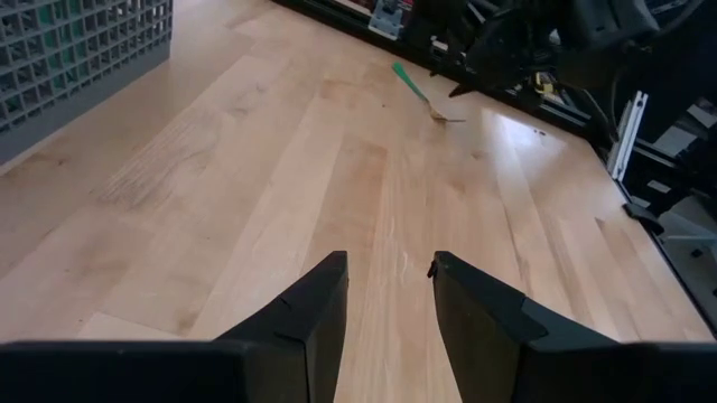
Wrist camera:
(1) In three-dimensional space, how far apart are pixel 243,175 and pixel 325,124?
Solution: 0.123 m
(2) What's the depth to pixel 21,146?
Solution: 0.233 m
(3) pixel 605,225 vs pixel 34,214, which is further away
Solution: Pixel 605,225
(4) What's the camera depth reading for pixel 669,109?
Solution: 0.594 m
(5) Relative to pixel 243,175, how far back does pixel 248,36 sit?
Solution: 0.168 m
(6) Based on this photo, what's the distance between pixel 248,36 and pixel 605,225?
Solution: 0.513 m
(7) Straight-line distance, pixel 34,214 to pixel 669,109?
Solution: 0.818 m
(8) 0.2 m — is pixel 325,124 closer than that to the camera? Write 1 for yes and 0 for no.
Solution: 0
